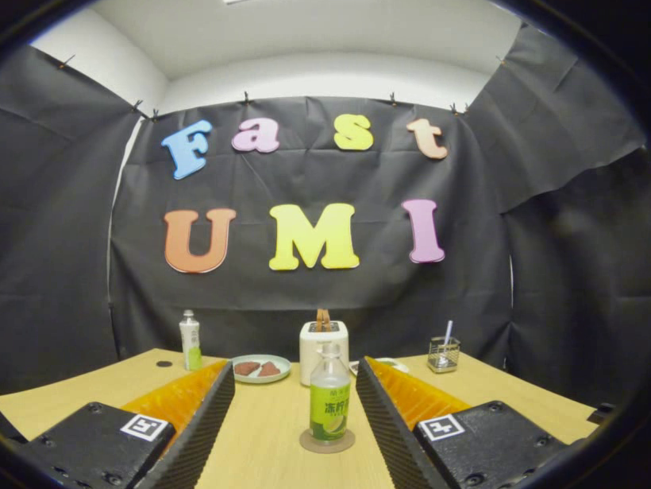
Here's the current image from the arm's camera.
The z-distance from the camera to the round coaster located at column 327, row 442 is 0.277 meters.
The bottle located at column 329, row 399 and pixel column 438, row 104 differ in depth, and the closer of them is the bottle located at column 329, row 399.
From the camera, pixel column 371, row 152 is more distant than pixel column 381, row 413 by 0.955 meters.
